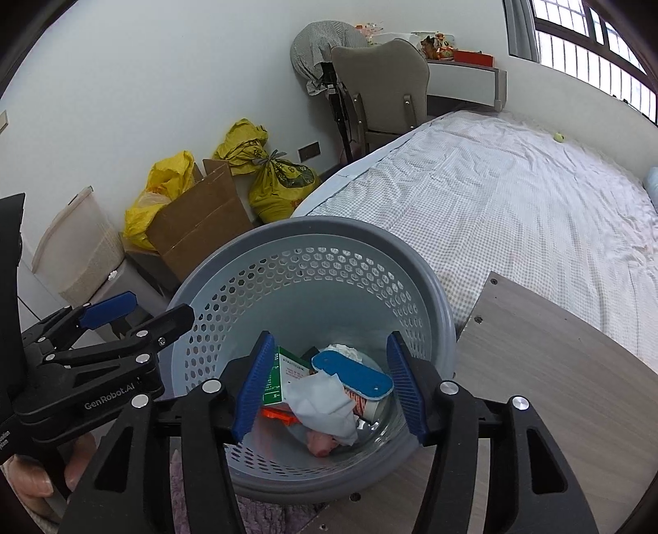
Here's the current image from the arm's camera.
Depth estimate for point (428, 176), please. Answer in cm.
51.3 centimeters
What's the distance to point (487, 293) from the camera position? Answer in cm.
20.3 centimeters
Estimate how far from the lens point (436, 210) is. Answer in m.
0.434 meters
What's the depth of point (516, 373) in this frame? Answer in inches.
5.9 inches
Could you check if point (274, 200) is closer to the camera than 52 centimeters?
no
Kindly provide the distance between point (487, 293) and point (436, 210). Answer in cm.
27.8 centimeters
